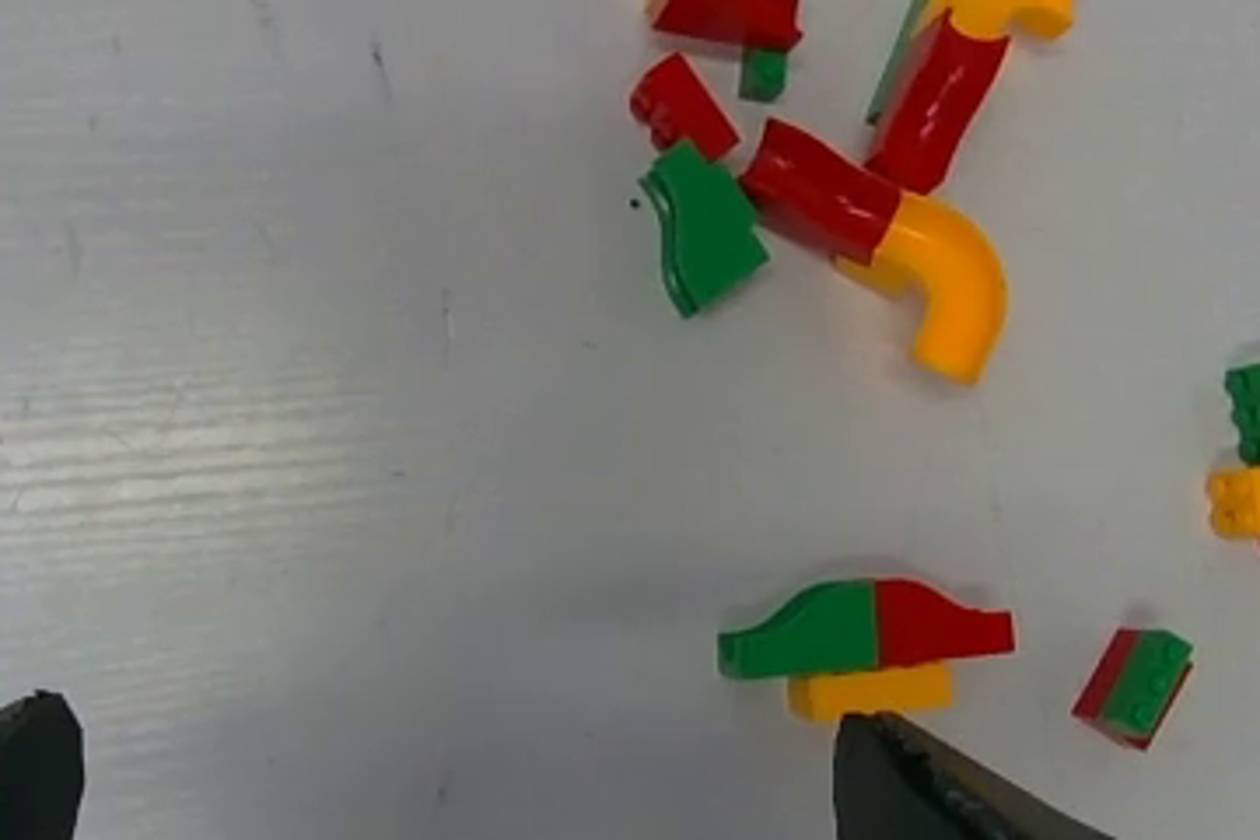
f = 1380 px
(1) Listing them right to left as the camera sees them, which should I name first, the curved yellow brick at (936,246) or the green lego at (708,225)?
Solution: the curved yellow brick
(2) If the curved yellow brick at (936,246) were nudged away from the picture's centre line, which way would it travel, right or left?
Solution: right
